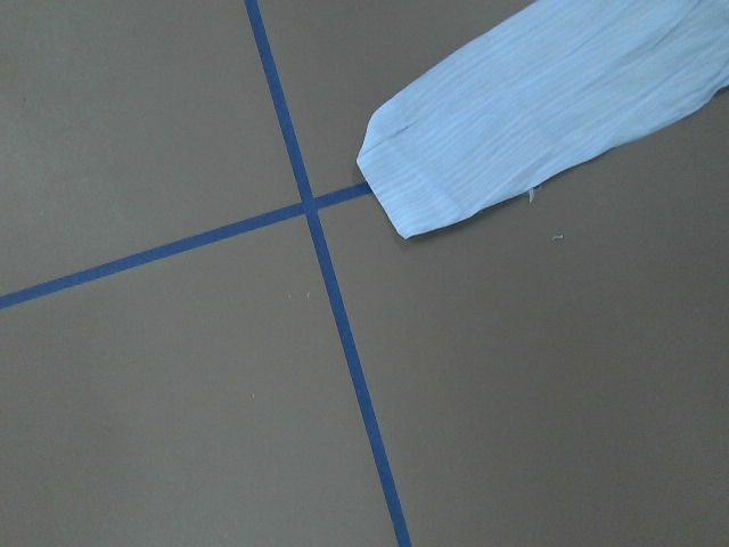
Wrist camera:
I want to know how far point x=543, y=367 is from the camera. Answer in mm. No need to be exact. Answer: 405 millimetres
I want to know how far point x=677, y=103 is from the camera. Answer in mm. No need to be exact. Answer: 403 millimetres
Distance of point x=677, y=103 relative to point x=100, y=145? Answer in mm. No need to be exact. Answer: 461 millimetres
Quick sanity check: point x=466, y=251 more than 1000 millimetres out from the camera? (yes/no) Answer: no
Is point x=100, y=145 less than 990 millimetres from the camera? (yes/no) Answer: yes
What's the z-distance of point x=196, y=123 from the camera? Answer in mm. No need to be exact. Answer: 436 millimetres
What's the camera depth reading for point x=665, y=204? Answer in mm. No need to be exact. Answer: 403 millimetres
